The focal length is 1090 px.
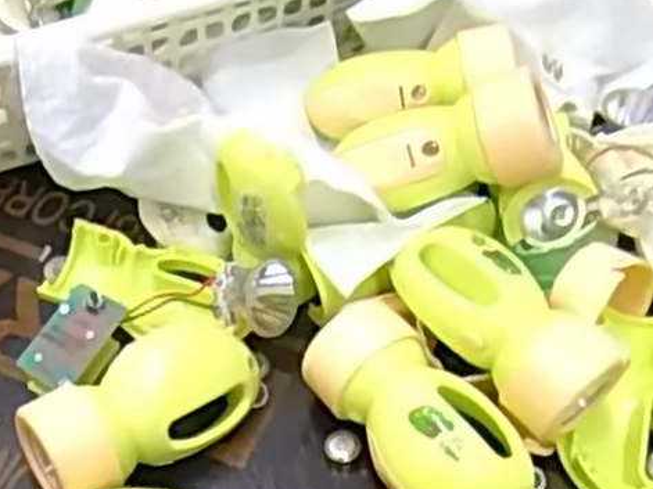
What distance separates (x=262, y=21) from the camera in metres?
0.38

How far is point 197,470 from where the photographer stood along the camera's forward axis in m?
0.31

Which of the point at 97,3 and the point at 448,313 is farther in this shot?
the point at 97,3

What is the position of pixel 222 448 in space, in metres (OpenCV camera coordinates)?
(-0.030, 0.059, 0.314)

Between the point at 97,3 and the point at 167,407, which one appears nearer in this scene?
the point at 167,407

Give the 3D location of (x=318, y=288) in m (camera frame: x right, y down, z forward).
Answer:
(-0.003, 0.013, 0.331)

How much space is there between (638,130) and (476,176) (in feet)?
0.28

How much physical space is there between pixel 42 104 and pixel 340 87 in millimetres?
101

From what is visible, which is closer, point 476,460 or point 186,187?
point 476,460

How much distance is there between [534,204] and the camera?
355 millimetres

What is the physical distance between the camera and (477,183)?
13.02 inches

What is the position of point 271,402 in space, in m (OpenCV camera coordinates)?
(-0.017, 0.047, 0.326)

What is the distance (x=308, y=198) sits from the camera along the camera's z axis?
0.32 metres

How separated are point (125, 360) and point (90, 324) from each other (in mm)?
24

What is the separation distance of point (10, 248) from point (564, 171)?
183 mm

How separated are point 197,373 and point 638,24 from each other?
0.21 metres

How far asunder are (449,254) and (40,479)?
0.429 feet

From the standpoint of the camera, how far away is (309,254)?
0.33m

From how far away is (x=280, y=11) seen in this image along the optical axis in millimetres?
379

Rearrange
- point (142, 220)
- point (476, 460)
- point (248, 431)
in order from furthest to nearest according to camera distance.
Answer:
point (142, 220) > point (248, 431) > point (476, 460)

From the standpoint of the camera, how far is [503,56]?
0.35 meters

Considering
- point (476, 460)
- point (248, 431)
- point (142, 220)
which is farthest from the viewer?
point (142, 220)

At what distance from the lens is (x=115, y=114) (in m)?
0.33
